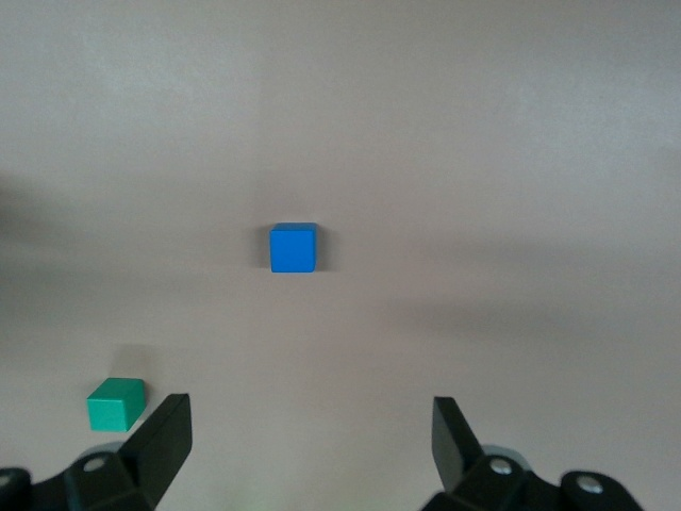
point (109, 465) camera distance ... 107 millimeters
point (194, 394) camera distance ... 572 millimeters
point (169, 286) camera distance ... 530 millimeters
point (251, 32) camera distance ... 448 millimeters
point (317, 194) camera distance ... 496 millimeters
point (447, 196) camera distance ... 495 millimeters
